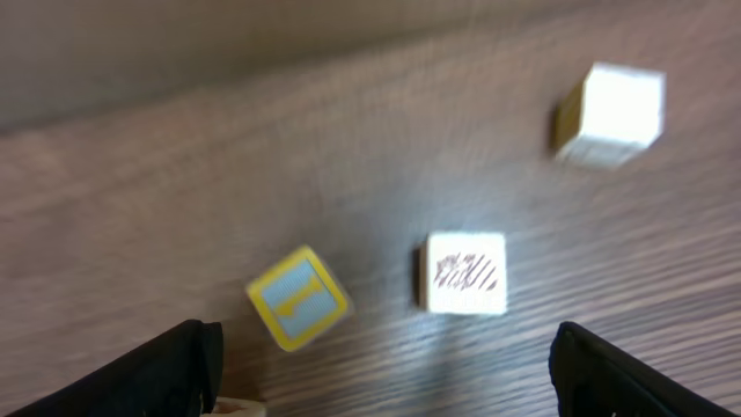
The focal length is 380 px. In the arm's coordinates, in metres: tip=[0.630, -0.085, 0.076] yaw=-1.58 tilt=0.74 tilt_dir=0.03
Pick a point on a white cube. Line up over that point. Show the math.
White cube: pixel (610, 111)
Spot straight below the gripper: (375, 331)
Error right in the image ≈ 0.100 m
Error up in the image ≈ 0.091 m
Image right, in the arm's axes = (cos(yaw), sin(yaw)) = (cos(-1.58), sin(-1.58)) = (-0.009, -1.000)
Image up, in the arm's axes = (-sin(yaw), cos(yaw)) = (1.000, -0.009)
Move = error right × image right + error up × image up = 0.100 × (-0.009, -1.000) + 0.091 × (1.000, -0.009) = (0.090, -0.101) m
New position = tip + move = (0.630, -0.085) + (0.090, -0.101) = (0.720, -0.186) m
Length of the move = √(0.090² + (-0.101)²) = 0.135 m
Already lined up (within 0.02 m)? 0.135 ≥ 0.02, so no
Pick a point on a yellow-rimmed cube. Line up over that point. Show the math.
Yellow-rimmed cube: pixel (296, 295)
Spot straight below the gripper: (375, 331)
Error right in the image ≈ -0.030 m
Error up in the image ≈ 0.014 m
Image right, in the arm's axes = (cos(yaw), sin(yaw)) = (cos(-1.58), sin(-1.58)) = (-0.009, -1.000)
Image up, in the arm's axes = (-sin(yaw), cos(yaw)) = (1.000, -0.009)
Move = error right × image right + error up × image up = -0.030 × (-0.009, -1.000) + 0.014 × (1.000, -0.009) = (0.014, 0.030) m
New position = tip + move = (0.630, -0.085) + (0.014, 0.030) = (0.644, -0.055) m
Length of the move = √(0.014² + 0.030²) = 0.033 m
Already lined up (within 0.02 m)? 0.033 ≥ 0.02, so no
